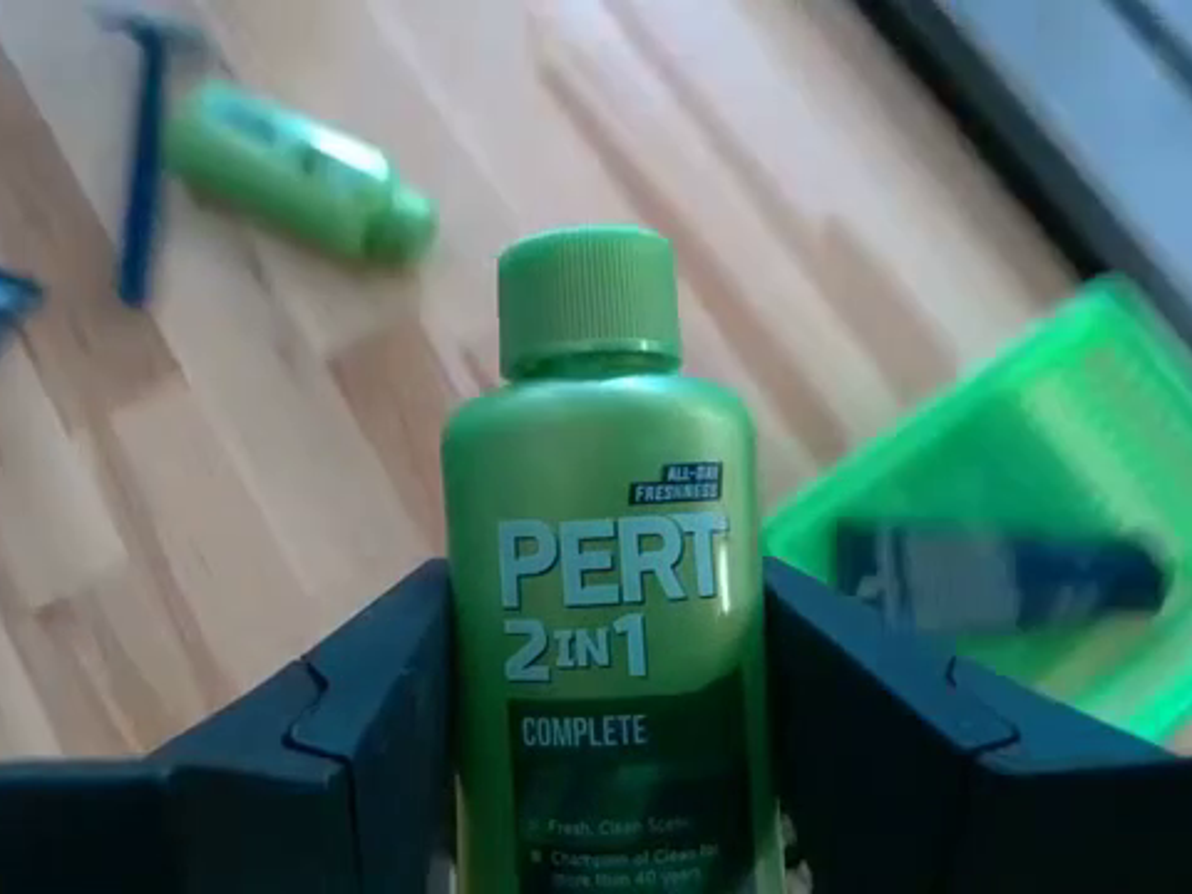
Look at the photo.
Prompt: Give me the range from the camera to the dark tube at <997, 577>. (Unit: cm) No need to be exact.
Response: 26 centimetres.

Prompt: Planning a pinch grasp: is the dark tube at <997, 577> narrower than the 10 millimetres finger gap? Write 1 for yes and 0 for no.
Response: 0

